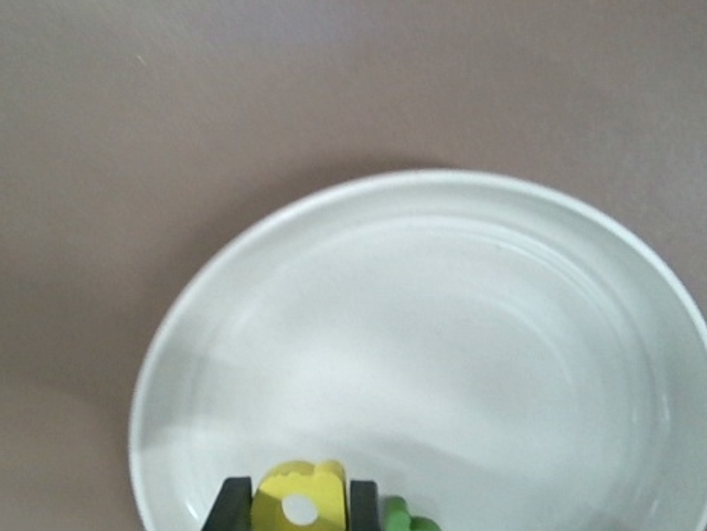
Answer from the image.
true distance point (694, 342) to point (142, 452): 7.2 inches
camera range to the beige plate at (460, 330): 8.1 inches
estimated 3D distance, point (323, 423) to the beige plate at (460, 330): 2.4 inches
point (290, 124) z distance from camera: 7.6 inches
